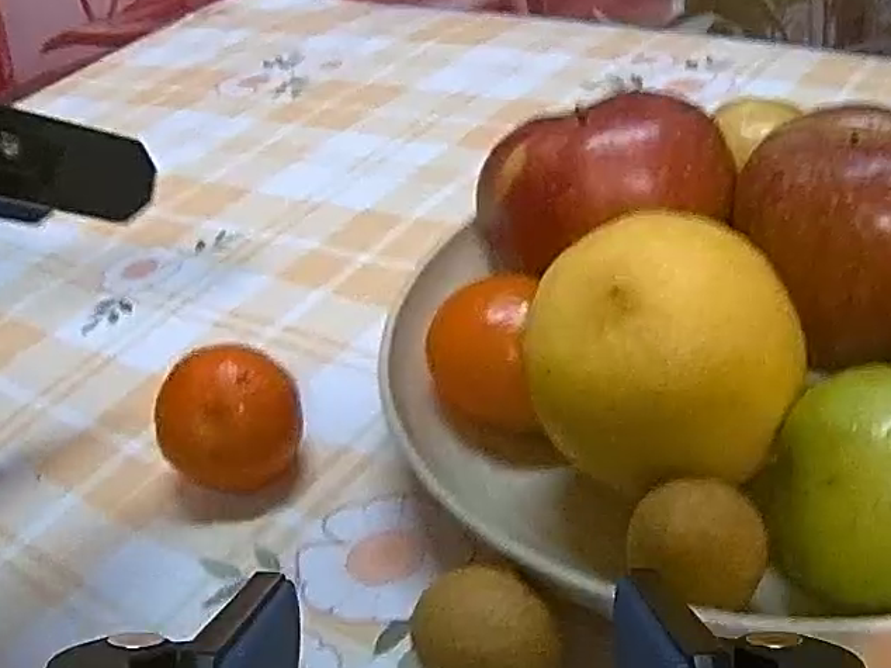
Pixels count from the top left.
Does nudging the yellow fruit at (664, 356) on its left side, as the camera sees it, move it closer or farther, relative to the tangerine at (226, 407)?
farther
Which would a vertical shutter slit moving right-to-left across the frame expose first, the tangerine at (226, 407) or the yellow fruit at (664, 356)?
the yellow fruit
